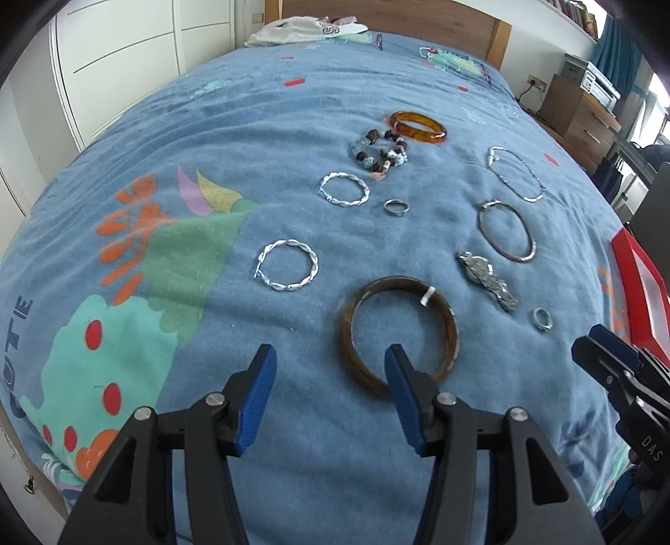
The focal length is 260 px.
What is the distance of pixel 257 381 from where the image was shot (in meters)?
0.088

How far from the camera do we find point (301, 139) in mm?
232

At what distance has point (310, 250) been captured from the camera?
17.0 centimetres

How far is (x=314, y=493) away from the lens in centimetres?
9.4

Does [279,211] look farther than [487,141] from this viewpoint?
No

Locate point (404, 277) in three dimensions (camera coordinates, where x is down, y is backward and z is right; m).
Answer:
(-0.003, -0.160, 0.046)

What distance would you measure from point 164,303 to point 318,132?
0.713ft

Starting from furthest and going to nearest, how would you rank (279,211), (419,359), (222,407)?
(279,211)
(419,359)
(222,407)

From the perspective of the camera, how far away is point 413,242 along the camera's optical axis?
0.592 ft

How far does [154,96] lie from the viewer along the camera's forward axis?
1.341ft

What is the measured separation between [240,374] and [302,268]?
8.7 centimetres

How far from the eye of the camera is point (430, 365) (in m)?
0.136

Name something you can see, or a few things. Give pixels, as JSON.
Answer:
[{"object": "dark brown bangle", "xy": [450, 335]}, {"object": "small ring", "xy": [396, 207]}, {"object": "silver ring", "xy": [542, 318]}]

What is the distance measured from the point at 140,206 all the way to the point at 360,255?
20.6 centimetres

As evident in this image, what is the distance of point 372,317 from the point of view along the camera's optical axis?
0.151 m

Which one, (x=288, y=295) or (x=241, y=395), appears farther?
(x=288, y=295)

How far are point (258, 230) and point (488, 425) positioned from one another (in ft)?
0.566

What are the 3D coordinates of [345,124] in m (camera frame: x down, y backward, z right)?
(-0.183, -0.258, 0.016)
